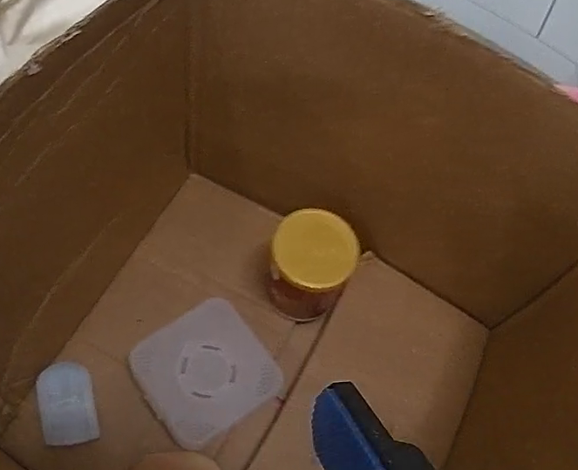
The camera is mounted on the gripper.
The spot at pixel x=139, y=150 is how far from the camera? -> 13.0 in
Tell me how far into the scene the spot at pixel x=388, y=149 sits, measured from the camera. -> 12.7 in
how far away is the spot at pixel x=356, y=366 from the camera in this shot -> 14.6 in
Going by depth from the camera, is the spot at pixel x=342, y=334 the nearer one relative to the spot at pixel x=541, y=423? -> no
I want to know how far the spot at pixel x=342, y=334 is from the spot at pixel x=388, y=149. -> 5.3 in
